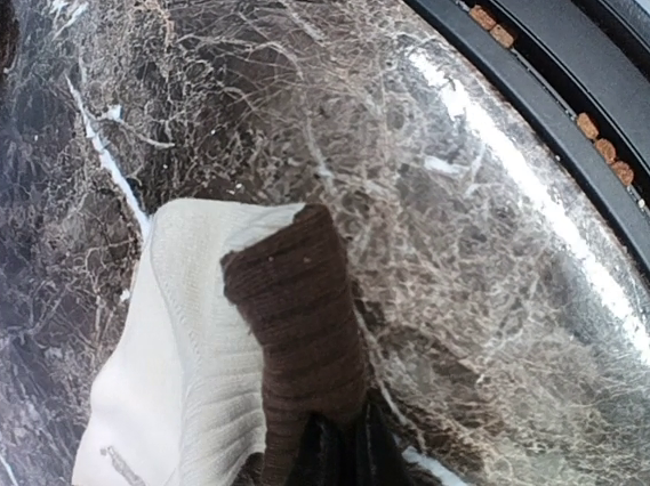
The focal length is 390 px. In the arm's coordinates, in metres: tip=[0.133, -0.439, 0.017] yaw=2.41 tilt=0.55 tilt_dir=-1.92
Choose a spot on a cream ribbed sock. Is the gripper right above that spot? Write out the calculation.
Cream ribbed sock: pixel (177, 420)
Where the gripper would land: (355, 408)
Offset right in the picture: about -0.062 m
Offset up in the picture: about -0.014 m
Picture right, in the arm's axes = (cos(yaw), sin(yaw)) = (cos(2.41), sin(2.41)) = (-0.744, 0.668)
Picture up, in the arm's axes = (-sin(yaw), cos(yaw)) = (-0.668, -0.744)
Move = offset right * picture right + offset up * picture up = -0.062 * (-0.744, 0.668) + (-0.014) * (-0.668, -0.744) = (0.055, -0.031) m
Target = tip + move = (0.133, -0.439) + (0.055, -0.031) = (0.188, -0.470) m
Length of the move = sqrt(0.055^2 + (-0.031)^2) = 0.063 m
Lined up (within 0.02 m)? 0.063 >= 0.02, so no
